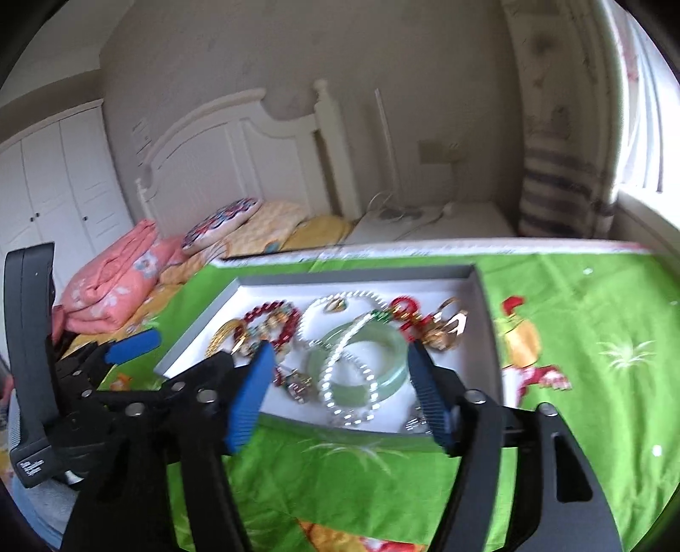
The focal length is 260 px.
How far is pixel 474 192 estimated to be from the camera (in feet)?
2.810

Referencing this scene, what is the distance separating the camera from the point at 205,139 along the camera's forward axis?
102.7cm

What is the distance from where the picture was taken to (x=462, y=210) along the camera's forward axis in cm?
80.9

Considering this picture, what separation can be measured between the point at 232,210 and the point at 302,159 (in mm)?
345

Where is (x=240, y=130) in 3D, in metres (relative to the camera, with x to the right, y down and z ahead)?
(-0.453, -0.668, 0.964)

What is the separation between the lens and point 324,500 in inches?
4.51

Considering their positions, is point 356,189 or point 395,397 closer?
point 395,397

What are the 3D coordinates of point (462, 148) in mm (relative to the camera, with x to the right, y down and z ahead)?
(433, -478, 784)

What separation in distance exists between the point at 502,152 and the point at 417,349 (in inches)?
38.21

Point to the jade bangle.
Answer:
[383, 361]

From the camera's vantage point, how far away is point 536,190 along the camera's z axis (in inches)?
20.50

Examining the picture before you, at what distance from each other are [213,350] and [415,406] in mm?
207

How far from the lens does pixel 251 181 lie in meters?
1.095

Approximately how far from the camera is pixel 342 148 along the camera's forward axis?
34.97 inches

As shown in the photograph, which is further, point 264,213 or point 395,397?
point 264,213

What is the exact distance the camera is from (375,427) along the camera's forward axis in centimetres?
15.3

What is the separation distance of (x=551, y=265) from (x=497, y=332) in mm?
179

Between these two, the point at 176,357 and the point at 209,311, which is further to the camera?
the point at 209,311
